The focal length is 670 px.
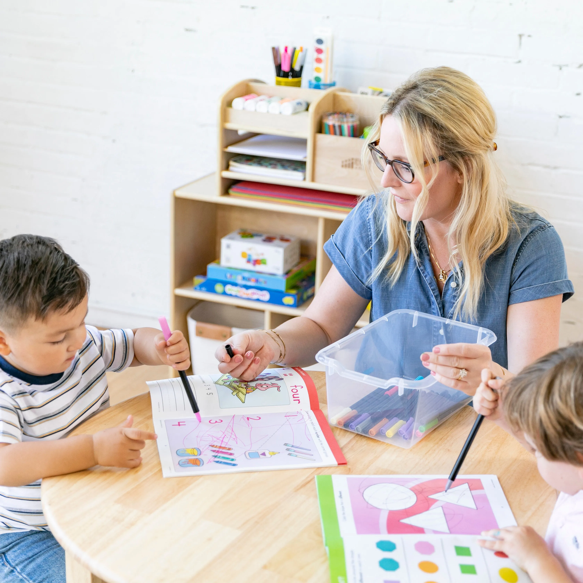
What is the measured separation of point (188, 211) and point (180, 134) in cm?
40

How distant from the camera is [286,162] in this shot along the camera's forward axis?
233 cm

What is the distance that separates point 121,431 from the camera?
3.28 feet

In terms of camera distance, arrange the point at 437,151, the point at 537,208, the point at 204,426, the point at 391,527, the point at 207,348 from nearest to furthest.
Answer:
the point at 391,527
the point at 204,426
the point at 437,151
the point at 537,208
the point at 207,348

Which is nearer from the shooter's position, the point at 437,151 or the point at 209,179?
the point at 437,151

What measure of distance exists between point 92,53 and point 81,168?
48cm

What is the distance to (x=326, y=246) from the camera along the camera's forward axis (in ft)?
5.30

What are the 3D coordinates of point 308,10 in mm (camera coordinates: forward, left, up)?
(2391, -61, 999)

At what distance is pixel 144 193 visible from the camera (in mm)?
2861

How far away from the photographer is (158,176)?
111 inches

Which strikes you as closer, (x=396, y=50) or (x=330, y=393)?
(x=330, y=393)

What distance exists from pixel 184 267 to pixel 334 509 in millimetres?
1749

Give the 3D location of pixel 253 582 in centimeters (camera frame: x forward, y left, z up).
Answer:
(79, 4, -34)

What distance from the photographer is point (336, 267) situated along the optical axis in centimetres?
159

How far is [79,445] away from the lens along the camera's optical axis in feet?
3.27

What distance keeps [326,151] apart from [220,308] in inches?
34.4

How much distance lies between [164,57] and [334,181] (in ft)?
3.10

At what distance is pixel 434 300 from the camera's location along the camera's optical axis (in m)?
1.48

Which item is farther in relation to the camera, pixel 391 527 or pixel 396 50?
pixel 396 50

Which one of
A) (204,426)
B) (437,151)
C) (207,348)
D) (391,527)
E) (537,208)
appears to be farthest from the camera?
(207,348)

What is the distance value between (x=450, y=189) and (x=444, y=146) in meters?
0.10

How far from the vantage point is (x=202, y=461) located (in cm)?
102

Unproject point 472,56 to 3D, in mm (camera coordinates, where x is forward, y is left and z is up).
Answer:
(2250, -605, 786)
